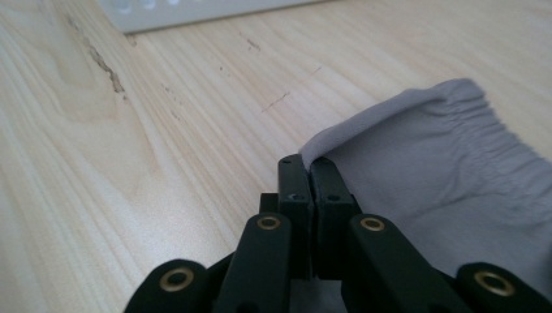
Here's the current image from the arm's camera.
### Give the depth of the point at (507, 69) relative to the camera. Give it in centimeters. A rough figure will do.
16 cm

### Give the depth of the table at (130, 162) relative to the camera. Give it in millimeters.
147 mm

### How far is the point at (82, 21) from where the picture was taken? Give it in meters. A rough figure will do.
0.20 m

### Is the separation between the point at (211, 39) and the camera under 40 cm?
Yes

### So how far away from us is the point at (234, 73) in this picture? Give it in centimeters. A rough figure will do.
17 cm

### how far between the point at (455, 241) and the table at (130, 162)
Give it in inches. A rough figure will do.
6 in

